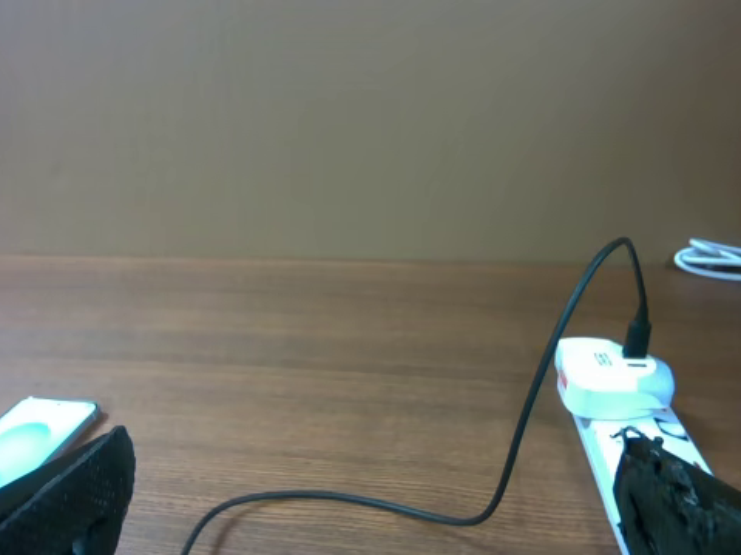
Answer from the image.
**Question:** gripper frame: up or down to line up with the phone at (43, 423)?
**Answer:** Down.

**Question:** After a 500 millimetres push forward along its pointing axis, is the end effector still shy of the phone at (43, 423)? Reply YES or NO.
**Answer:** NO.

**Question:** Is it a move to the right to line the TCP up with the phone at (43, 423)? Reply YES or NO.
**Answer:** NO.

